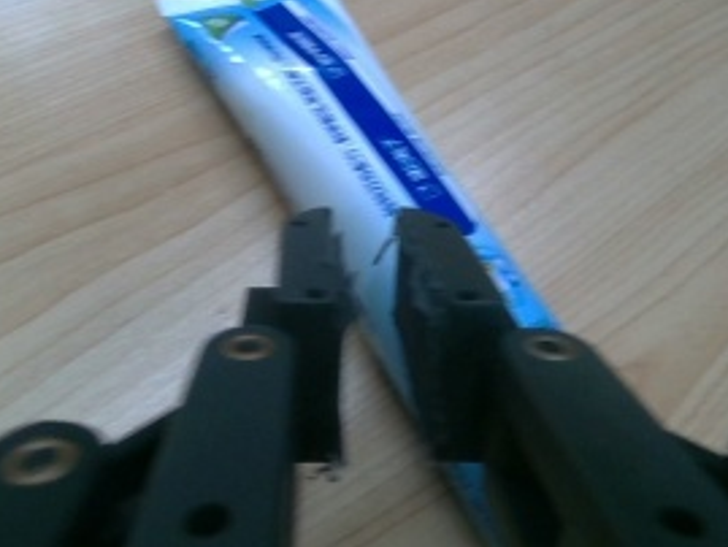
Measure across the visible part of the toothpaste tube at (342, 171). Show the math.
Physical size ≈ 3.9 cm
Edges: (291, 204), (417, 125)
Size in the image = sqrt((417 - 291)^2 + (204 - 125)^2) = 149 px
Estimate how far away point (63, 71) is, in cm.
18.1
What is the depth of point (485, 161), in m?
0.18
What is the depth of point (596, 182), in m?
0.19
